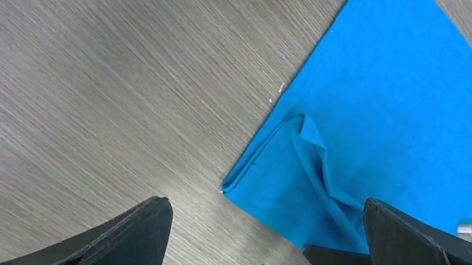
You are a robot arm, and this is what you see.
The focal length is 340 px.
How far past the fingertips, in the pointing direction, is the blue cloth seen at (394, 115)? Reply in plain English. In the gripper's forward direction, the gap from the tips to the blue cloth measures 208 millimeters.
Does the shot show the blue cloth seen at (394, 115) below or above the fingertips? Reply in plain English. In the shot, the blue cloth seen at (394, 115) is above the fingertips.
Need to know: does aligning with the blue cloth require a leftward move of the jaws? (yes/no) No.
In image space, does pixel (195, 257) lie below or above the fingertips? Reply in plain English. Pixel (195, 257) appears below the fingertips in the picture.
